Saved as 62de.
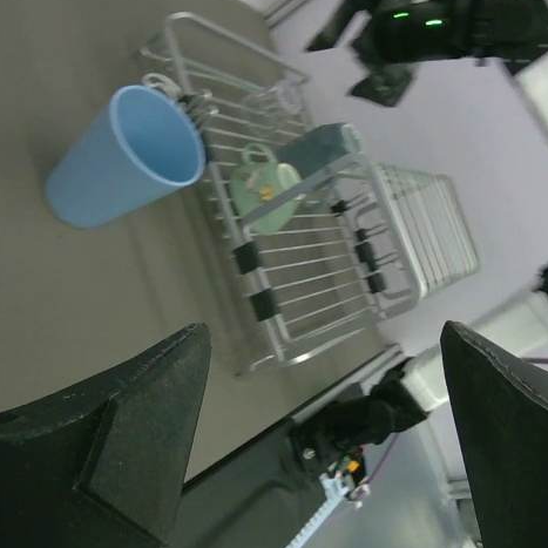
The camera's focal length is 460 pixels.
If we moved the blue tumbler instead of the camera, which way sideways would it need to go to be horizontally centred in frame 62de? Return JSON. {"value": "right"}
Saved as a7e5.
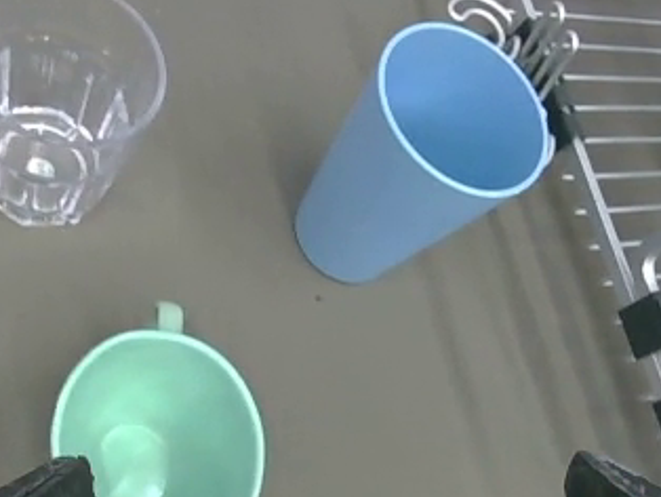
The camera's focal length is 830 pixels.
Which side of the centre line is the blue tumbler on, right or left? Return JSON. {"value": "right"}
